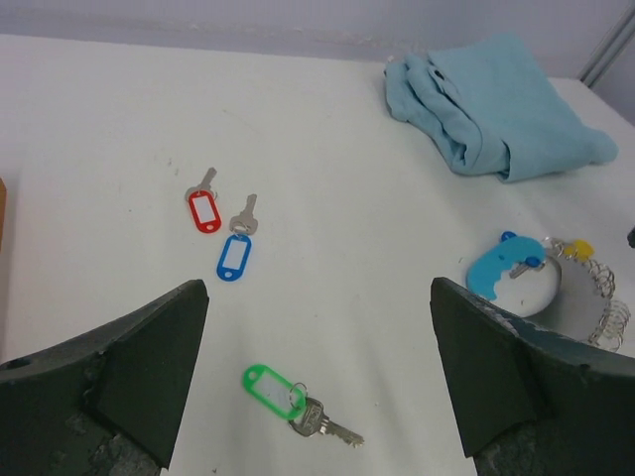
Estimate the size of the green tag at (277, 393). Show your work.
True size ≈ 4.9 cm
Endpoints: (246, 370), (303, 413)
Apparent size = √((303 - 246)² + (413 - 370)²) = 71 px
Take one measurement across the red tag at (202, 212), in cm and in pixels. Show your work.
True size ≈ 2.2 cm
Endpoints: (192, 216), (216, 207)
Apparent size = √((216 - 192)² + (216 - 207)²) = 26 px
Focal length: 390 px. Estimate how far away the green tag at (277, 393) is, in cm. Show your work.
Distance = focal length · true size / apparent size = 390 · 4.9 / 71 = 26.9 cm
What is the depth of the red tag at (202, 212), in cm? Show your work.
Distance = focal length · true size / apparent size = 390 · 2.2 / 26 = 33.0 cm
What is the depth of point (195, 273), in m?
0.315
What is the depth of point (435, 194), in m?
0.443
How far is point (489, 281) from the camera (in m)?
0.365
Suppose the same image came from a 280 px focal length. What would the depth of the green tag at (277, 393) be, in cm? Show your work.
Distance = focal length · true size / apparent size = 280 · 4.9 / 71 = 19.3 cm
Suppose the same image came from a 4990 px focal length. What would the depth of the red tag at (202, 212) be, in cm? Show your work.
Distance = focal length · true size / apparent size = 4990 · 2.2 / 26 = 422.2 cm
